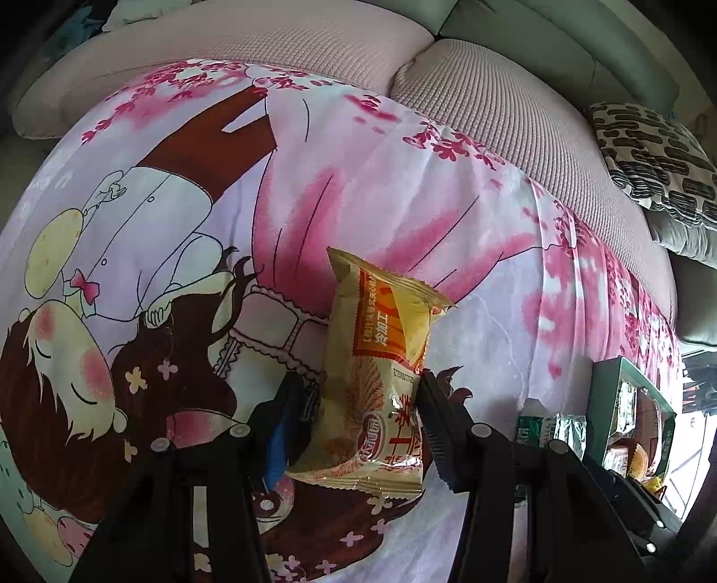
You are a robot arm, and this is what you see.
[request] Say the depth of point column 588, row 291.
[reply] 19cm
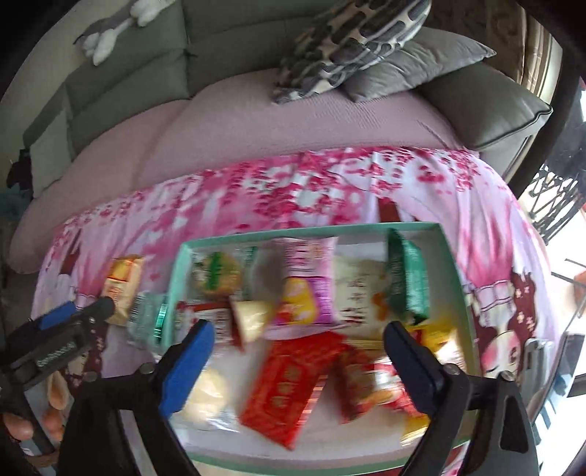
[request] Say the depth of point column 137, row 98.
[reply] 58cm
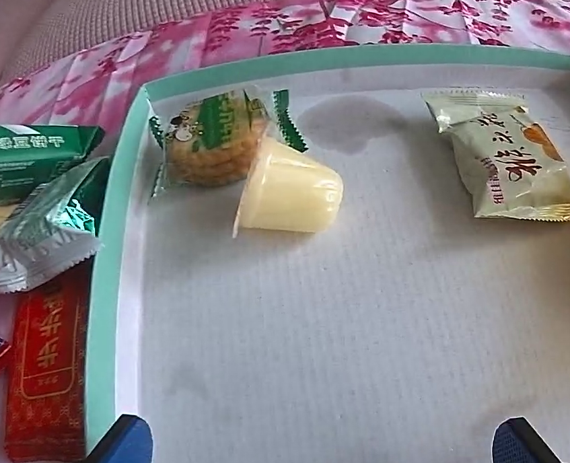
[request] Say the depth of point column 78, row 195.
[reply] 16cm
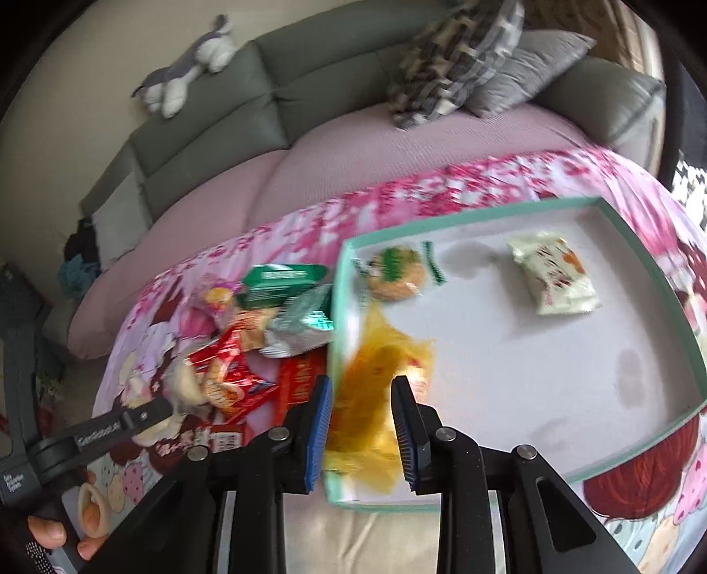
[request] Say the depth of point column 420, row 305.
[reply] 23cm
